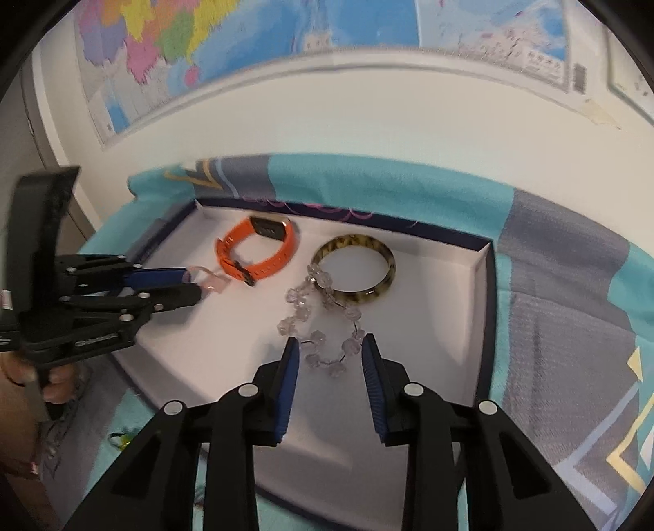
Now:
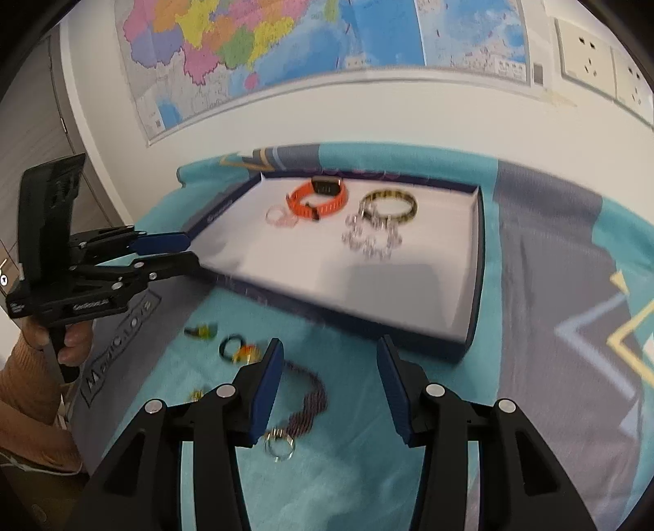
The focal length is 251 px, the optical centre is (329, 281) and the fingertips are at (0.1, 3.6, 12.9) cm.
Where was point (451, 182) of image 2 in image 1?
[447, 230]
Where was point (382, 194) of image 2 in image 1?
[346, 242]
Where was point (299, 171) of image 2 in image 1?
[239, 199]
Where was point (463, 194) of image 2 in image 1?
[465, 249]
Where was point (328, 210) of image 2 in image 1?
[268, 269]
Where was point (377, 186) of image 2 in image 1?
[339, 230]
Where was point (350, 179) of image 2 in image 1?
[301, 218]
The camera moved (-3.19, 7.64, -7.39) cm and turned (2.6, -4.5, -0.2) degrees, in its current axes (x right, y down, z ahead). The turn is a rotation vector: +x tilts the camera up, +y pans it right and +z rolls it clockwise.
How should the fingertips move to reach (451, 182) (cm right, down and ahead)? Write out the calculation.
Same point in image 1: (447, 230)
Lens distortion: too large to triangulate
Estimated depth ≈ 22.7 cm
Right of the camera ≈ 12.8 cm
Down from the camera ≈ -10.4 cm
From the fingertips = (right, down, depth) − fingertips = (12.8, -10.4, 22.7) − (0.1, 3.6, 12.9) = (12.7, -14.0, 9.8) cm
Would closing now pinch that exact spot? no
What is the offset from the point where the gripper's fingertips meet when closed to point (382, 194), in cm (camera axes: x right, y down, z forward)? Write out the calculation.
Same point in image 1: (346, 242)
Lens distortion: too large to triangulate
Estimated depth ≈ 26.8 cm
Right of the camera ≈ 6.0 cm
Down from the camera ≈ -9.9 cm
From the fingertips = (right, down, depth) − fingertips = (6.0, -9.9, 26.8) − (0.1, 3.6, 12.9) = (5.9, -13.5, 13.9) cm
Would closing now pinch that exact spot? no
